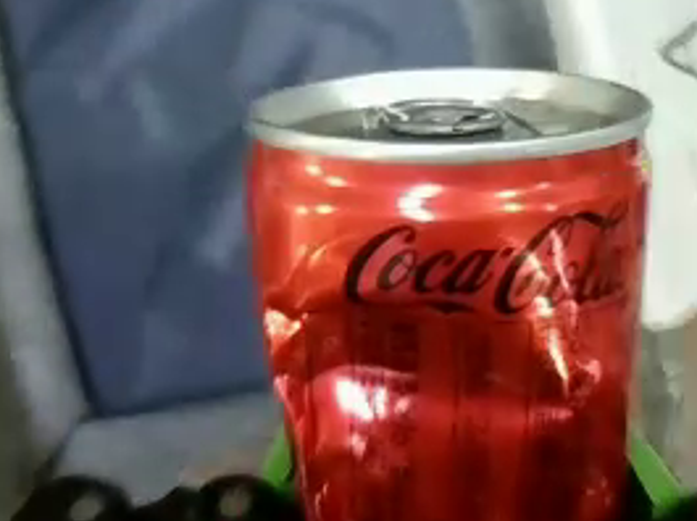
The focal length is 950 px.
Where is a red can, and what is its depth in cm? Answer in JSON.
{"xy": [451, 217], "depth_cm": 9.9}
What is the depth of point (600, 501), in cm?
11.1
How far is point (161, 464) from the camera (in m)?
0.304
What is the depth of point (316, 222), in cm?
10.3
